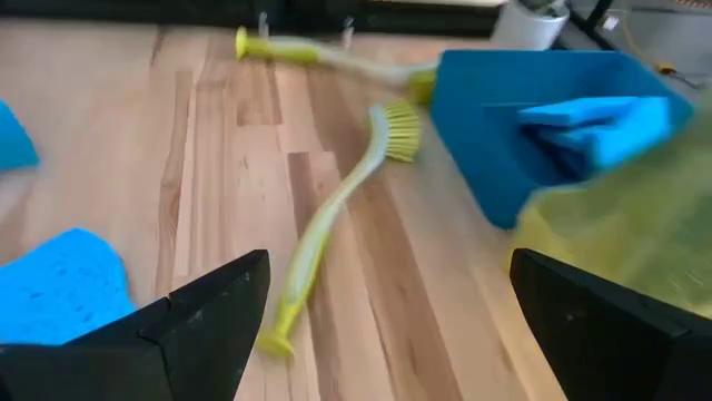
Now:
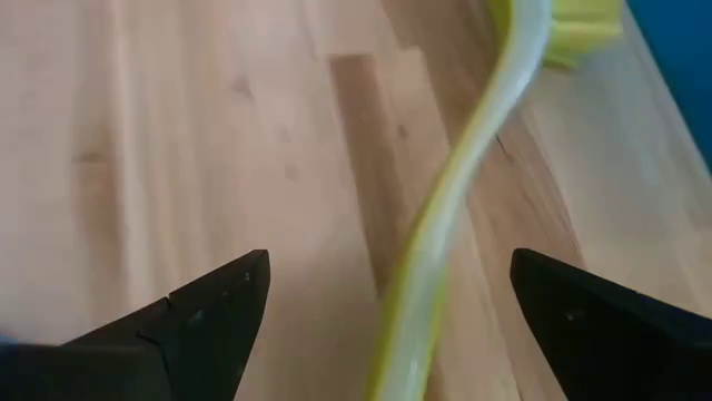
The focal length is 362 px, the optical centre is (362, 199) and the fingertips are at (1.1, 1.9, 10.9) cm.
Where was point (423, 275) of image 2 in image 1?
[315, 233]
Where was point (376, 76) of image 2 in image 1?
[309, 162]
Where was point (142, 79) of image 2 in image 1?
[198, 155]
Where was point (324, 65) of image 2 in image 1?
[285, 156]
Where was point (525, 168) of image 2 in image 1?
[382, 204]
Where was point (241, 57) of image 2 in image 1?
[246, 149]
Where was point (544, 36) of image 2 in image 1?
[384, 145]
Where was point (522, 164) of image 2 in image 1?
[380, 202]
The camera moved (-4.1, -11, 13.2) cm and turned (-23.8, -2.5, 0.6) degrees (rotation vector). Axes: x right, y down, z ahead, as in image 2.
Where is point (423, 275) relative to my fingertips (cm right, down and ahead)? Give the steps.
Same point in image 1: (315, 233)
Lens distortion: small
Corrected for the turn = (315, 233) rotated by (23.8, 2.5, -0.6) degrees = (329, 79)
Parallax in y = 79 - 275 = -196 px
Pixels from centre = 79 - 199 = -120 px
Depth = (focal length * move down - pixels from centre * move ahead) / parallax = (362 * (-11) - (-120) * 13.2) / (-196) = (-3982 - (-1584)) / (-196) = -2398 / (-196) = 12.2 cm
Right of the camera = (x - centre x) * depth / focal length = (423 - 362) * 12.2 / 362 = 2.1 cm
Down from the camera = (y - centre y) * depth / focal length = (275 - 199) * 12.2 / 362 = 2.6 cm
Offset = (right, down, depth) - fingertips = (2.1, 2.6, 12.2) - (1.1, 1.9, 10.9) = (1.0, 0.7, 1.3) cm
Would closing now pinch that exact spot? maybe
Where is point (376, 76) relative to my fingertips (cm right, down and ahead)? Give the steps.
Same point in image 1: (309, 162)
Lens distortion: small
Corrected for the turn = (309, 162) rotated by (23.8, 2.5, -0.6) degrees = (318, -6)
Parallax in y = -6 - 76 = -82 px
Pixels from centre = -6 - 199 = -205 px
Depth = (focal length * move down - pixels from centre * move ahead) / parallax = (362 * (-11) - (-205) * 13.2) / (-82) = (-3982 - (-2706)) / (-82) = -1276 / (-82) = 15.6 cm
Right of the camera = (x - centre x) * depth / focal length = (376 - 362) * 15.6 / 362 = 0.6 cm
Down from the camera = (y - centre y) * depth / focal length = (76 - 199) * 15.6 / 362 = -5.3 cm
Offset = (right, down, depth) - fingertips = (0.6, -5.3, 15.6) - (1.1, 1.9, 10.9) = (-0.5, -7.2, 4.7) cm
Would closing now pinch that exact spot? no
